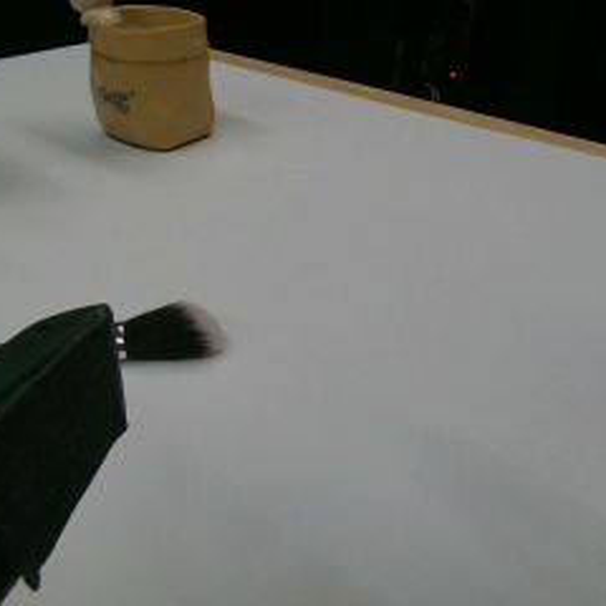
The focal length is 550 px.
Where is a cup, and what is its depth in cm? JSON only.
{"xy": [150, 84], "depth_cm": 34.6}
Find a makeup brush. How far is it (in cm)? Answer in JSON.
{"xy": [172, 334], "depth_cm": 20.6}
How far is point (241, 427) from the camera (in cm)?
18.5
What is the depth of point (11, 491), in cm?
6.1
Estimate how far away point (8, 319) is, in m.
0.23
